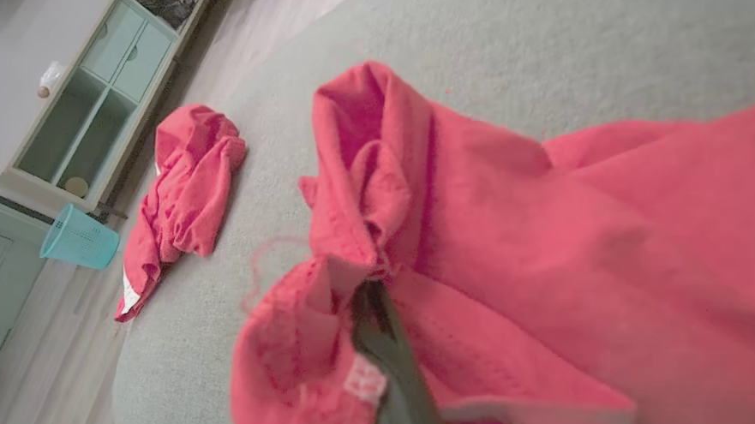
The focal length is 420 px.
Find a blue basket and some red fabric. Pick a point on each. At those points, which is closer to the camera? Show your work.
Blue basket: at (82, 242), depth: about 181.4 cm
Red fabric: at (631, 268), depth: about 10.6 cm
Depths: 10.6 < 181.4
Answer: red fabric
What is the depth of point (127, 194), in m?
2.174
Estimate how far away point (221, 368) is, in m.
0.309
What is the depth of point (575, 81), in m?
0.183
